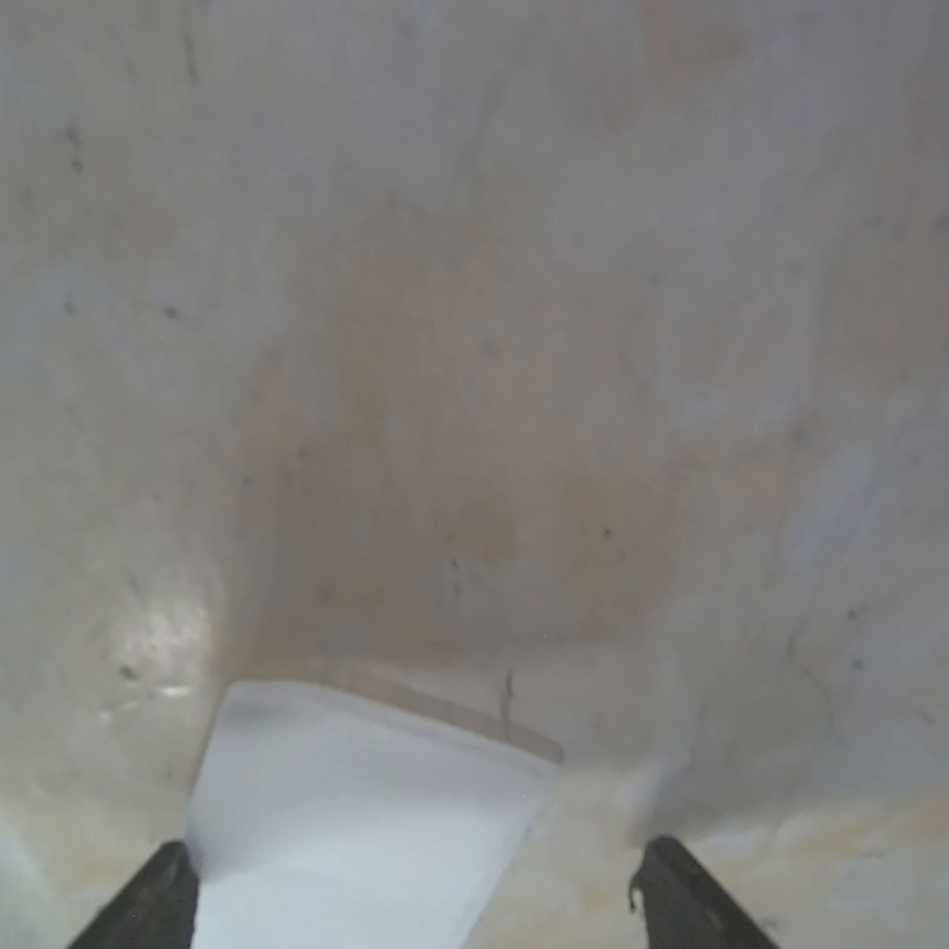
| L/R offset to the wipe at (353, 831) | Left 0.5 in |
